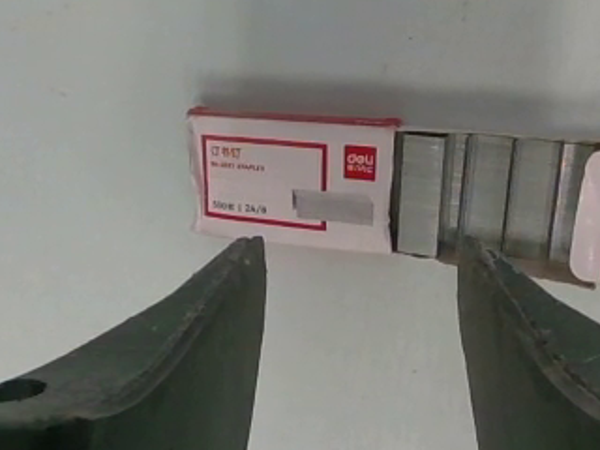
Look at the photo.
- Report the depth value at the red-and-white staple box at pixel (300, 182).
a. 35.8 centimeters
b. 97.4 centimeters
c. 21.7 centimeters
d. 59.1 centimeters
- c.
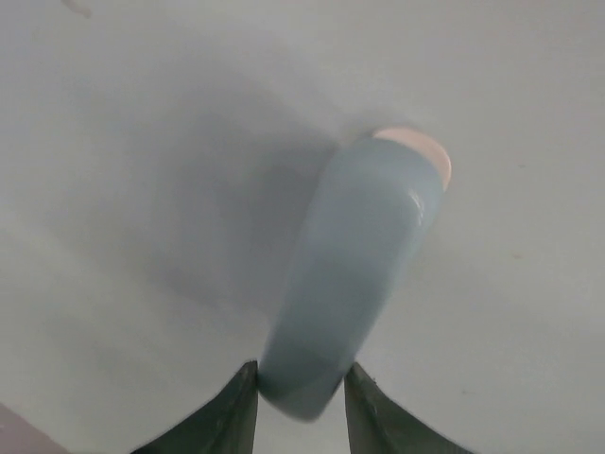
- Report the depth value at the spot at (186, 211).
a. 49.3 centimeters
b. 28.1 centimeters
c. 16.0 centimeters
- c.
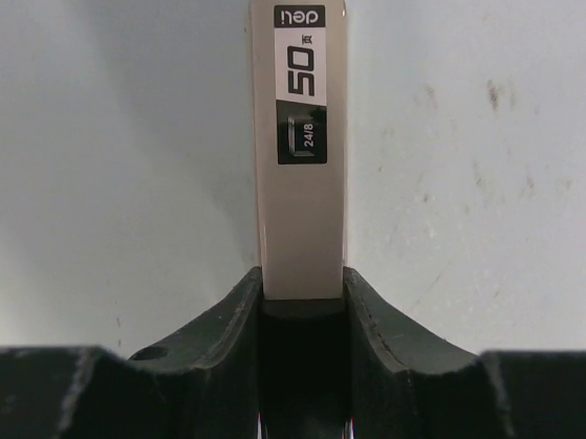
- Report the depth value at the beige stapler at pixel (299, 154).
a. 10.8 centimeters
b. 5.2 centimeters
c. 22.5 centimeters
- a.
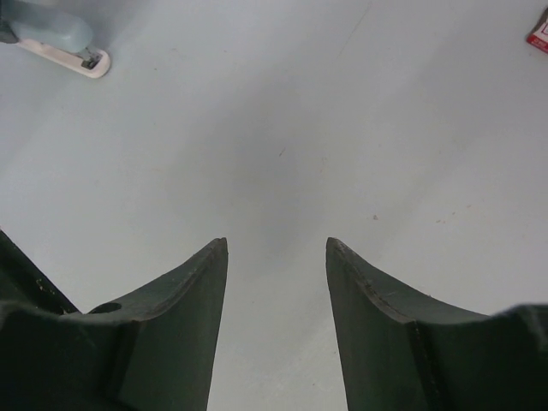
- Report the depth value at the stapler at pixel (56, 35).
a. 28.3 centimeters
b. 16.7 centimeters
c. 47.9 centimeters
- a.
